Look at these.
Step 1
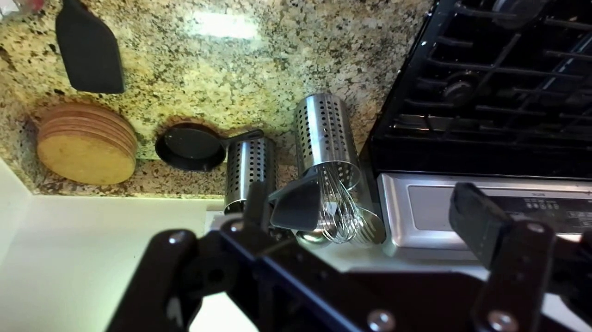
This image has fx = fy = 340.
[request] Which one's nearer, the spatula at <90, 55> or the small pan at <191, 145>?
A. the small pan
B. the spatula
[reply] B
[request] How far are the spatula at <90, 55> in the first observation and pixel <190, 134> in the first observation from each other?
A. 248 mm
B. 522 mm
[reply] A
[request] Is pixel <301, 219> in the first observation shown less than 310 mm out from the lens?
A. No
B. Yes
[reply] A
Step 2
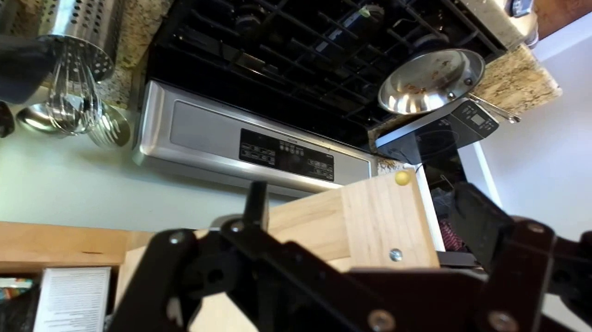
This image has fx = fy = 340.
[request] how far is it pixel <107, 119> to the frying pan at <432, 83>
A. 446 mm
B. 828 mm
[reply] B
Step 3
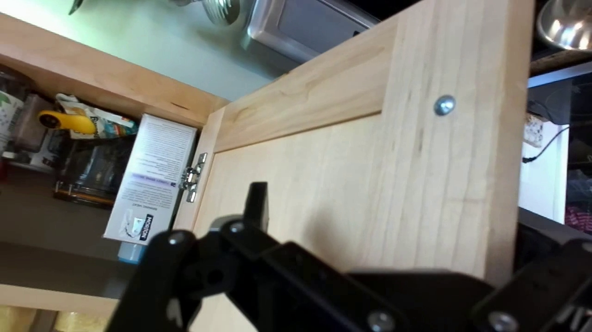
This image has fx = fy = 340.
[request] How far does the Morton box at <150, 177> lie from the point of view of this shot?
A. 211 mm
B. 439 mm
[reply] B
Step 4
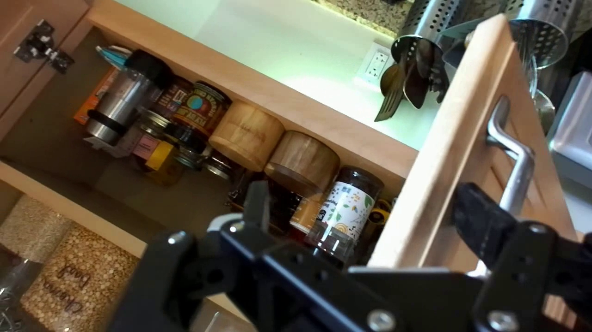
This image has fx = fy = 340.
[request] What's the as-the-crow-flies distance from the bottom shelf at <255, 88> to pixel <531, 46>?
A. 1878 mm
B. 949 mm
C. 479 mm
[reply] C
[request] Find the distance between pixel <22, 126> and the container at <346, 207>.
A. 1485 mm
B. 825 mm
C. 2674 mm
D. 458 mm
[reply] D
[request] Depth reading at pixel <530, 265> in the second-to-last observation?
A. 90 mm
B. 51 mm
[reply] A
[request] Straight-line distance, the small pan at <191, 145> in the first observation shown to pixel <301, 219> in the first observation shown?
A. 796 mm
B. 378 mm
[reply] B
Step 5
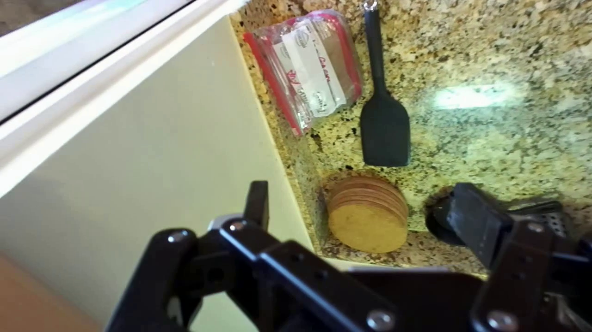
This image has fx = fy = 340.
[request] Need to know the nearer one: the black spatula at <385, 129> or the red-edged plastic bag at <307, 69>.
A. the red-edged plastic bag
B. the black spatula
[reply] A
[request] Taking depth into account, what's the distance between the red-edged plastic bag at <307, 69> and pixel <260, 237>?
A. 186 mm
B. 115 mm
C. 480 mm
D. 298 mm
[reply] C
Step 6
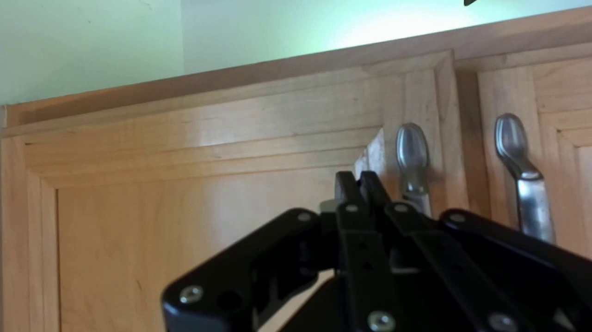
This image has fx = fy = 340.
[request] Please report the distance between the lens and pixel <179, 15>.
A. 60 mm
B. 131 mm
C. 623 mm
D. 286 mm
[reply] C
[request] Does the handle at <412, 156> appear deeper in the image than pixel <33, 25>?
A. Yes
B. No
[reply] B
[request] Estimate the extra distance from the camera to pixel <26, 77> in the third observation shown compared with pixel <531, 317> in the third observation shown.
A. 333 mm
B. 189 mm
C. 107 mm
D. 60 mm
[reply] A
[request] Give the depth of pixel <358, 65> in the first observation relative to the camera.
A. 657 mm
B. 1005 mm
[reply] A
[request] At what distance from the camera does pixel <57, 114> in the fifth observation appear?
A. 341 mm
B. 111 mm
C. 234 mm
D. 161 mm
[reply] A
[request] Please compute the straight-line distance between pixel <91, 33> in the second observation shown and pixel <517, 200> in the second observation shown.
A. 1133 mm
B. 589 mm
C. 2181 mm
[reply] C
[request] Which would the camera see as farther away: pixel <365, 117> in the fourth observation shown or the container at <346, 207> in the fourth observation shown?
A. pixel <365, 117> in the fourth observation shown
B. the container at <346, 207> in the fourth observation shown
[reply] A
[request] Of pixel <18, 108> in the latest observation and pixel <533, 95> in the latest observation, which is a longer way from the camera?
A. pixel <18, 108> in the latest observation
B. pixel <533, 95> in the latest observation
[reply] A
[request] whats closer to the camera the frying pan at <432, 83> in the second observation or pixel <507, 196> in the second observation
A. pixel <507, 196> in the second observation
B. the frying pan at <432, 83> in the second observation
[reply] B
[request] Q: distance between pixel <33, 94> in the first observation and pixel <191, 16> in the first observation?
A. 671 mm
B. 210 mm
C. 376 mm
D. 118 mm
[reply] C
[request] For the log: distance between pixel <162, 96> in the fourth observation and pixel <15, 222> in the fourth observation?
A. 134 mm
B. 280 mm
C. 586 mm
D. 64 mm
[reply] B
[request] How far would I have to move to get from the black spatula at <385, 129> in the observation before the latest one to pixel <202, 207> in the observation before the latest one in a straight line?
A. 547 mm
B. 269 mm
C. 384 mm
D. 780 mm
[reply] C
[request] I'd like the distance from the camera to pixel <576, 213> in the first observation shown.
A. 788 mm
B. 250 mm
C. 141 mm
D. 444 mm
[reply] A
